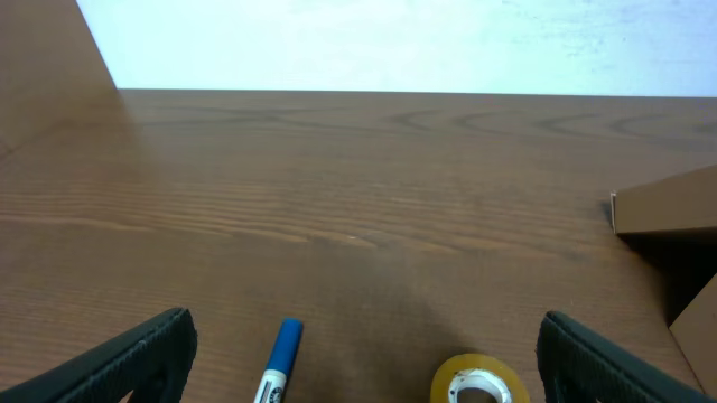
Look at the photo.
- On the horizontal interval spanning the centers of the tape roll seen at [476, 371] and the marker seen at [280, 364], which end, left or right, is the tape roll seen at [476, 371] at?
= right
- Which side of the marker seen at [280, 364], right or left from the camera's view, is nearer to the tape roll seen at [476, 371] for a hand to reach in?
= right
